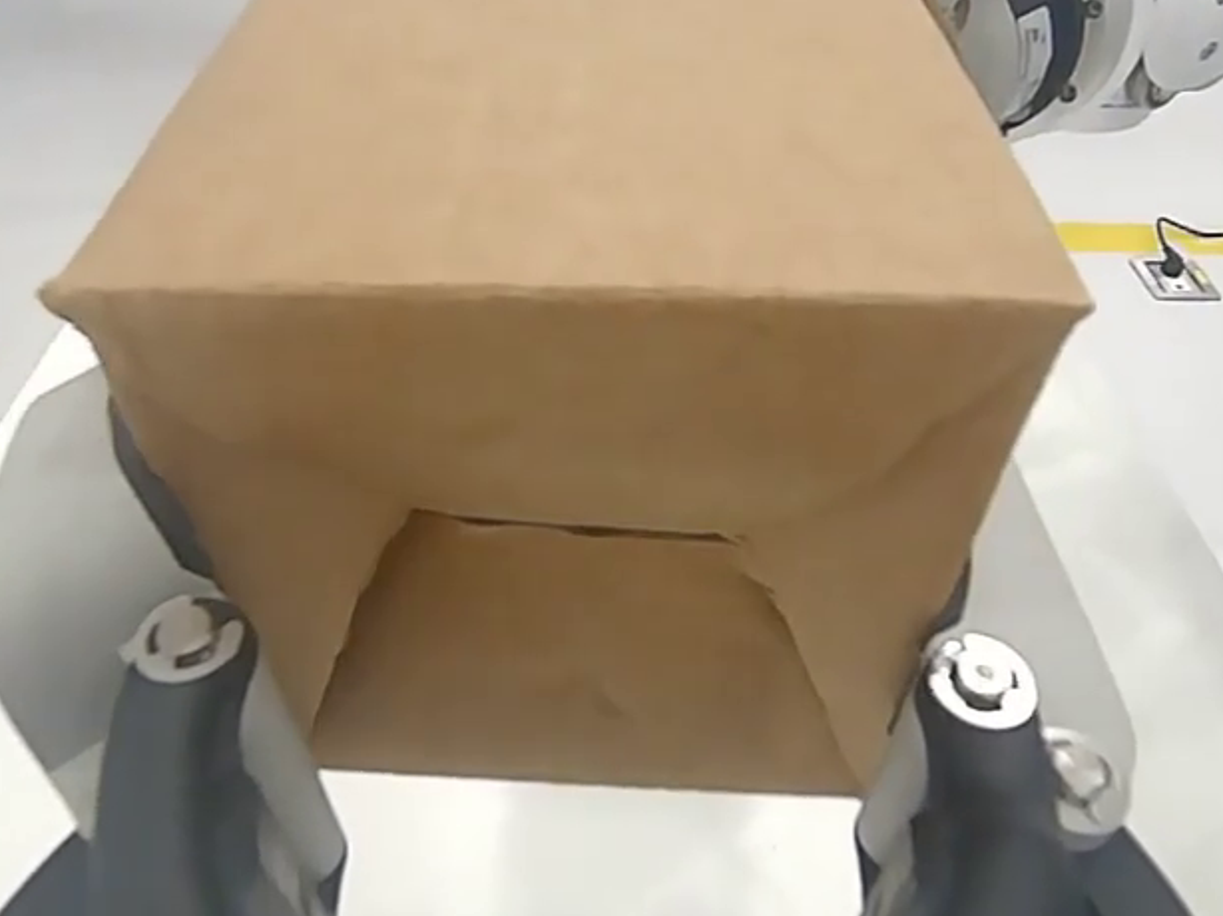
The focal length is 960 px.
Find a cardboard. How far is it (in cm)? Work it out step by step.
Pixel: (580, 341)
Opposite edges: (103, 355), (1045, 374)
Size in the image = sqrt((1045 - 103)^2 + (374 - 355)^2) = 942 px
Real size ≈ 7.7 cm
Distance from the camera = focal length * real size / size in the image = 960 * 7.7 / 942 = 7.8 cm
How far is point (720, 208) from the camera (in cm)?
7.8
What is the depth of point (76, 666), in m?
0.085
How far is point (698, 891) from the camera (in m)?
0.328
